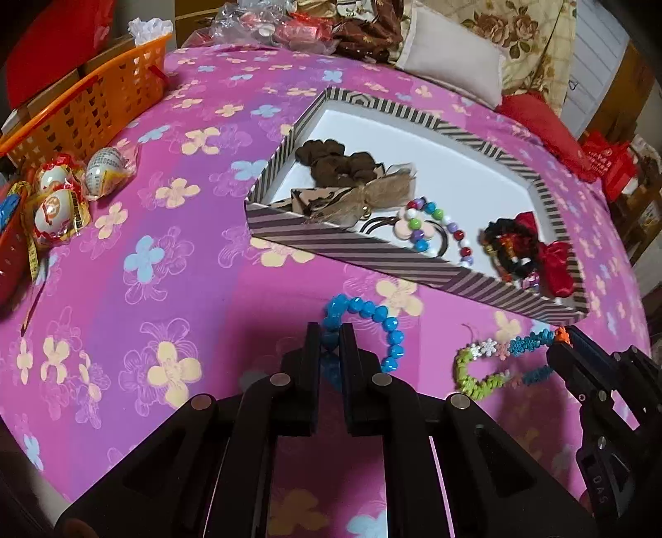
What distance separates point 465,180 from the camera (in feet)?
0.839

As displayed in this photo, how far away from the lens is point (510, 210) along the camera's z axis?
0.820 ft

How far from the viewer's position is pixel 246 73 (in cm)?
34.4

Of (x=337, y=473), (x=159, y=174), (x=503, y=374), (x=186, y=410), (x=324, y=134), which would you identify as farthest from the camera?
(x=324, y=134)

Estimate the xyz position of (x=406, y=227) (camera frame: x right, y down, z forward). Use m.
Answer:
(0.063, -0.034, 0.193)

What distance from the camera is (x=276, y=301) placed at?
15.9cm

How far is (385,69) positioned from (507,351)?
632 millimetres

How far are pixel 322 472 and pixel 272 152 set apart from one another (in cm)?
26.6

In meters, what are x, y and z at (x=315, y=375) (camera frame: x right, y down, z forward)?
(-0.004, 0.036, 0.083)

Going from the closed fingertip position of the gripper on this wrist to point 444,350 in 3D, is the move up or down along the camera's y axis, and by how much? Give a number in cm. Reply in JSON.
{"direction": "down", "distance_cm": 2.0}

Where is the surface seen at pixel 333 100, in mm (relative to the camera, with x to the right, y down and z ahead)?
(8, -215, 271)

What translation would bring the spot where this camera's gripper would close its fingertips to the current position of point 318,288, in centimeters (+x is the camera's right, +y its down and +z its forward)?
(-0.5, -2.3, 3.7)

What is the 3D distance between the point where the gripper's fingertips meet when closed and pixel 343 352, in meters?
0.036

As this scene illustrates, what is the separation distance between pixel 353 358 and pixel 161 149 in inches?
11.09

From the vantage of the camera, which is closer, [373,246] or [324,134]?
[373,246]

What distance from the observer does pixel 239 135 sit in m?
0.228

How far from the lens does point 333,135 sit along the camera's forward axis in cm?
25.4

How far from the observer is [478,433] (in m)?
0.052

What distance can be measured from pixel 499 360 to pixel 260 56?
2.279ft

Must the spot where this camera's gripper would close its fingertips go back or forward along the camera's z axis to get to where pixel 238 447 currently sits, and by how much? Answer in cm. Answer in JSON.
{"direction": "back", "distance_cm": 8.0}

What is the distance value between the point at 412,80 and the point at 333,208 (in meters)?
0.534

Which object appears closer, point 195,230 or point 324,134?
point 195,230

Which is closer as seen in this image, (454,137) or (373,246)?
(373,246)

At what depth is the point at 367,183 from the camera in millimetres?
188

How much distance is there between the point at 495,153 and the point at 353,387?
349 mm

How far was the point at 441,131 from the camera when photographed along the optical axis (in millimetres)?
269

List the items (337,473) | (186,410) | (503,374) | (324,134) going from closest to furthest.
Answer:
(186,410) < (337,473) < (503,374) < (324,134)
